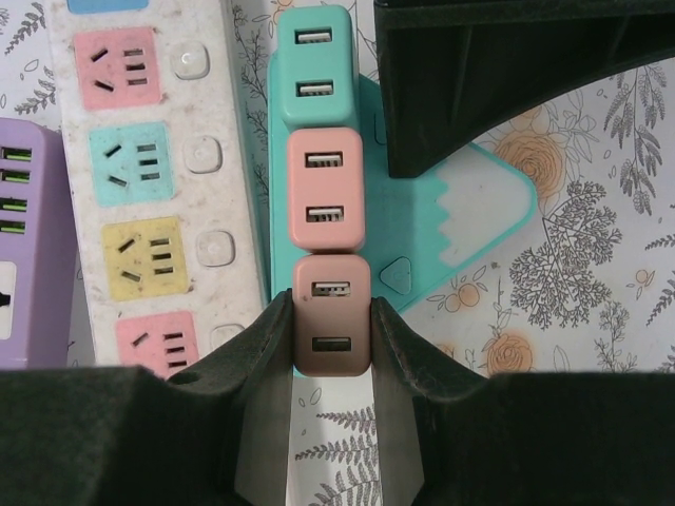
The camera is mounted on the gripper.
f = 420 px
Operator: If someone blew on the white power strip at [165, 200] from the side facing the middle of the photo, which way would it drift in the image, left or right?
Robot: Left.
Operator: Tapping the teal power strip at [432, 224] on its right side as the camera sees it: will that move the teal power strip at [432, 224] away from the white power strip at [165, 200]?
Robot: No.
